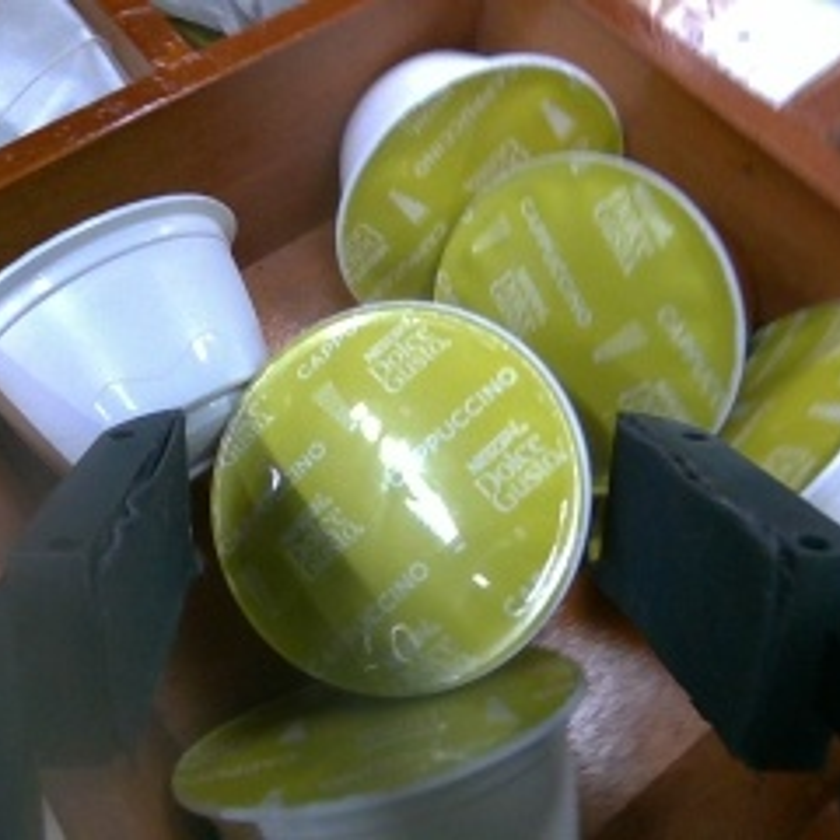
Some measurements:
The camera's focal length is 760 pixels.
Is the lid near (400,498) too big across to fit between gripper fingers set to 11cm? (yes/no)
no
In this photo, with respect to the lid, does the wooden box near (222,124) appear left or right?
left
The wooden box near (222,124) stays where it is. Does the lid need to move up or down in the image to get there?
up
